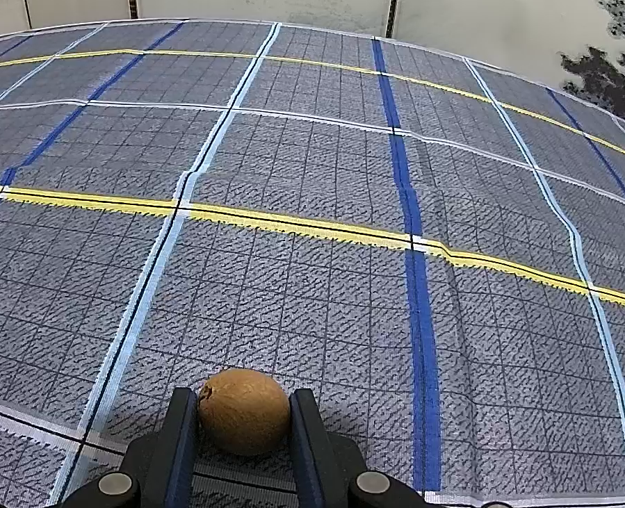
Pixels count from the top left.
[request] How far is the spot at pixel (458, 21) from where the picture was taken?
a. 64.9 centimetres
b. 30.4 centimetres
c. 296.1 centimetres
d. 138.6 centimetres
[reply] a.
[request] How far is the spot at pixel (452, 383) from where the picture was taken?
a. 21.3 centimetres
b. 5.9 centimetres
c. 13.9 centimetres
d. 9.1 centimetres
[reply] c.
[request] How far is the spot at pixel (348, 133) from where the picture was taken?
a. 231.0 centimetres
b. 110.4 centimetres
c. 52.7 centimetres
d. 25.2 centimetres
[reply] d.
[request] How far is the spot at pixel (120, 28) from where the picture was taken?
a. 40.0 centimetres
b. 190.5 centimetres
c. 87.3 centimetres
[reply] a.
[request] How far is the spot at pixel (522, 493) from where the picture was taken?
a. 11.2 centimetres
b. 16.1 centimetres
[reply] a.
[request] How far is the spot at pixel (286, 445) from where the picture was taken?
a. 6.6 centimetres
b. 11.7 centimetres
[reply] b.
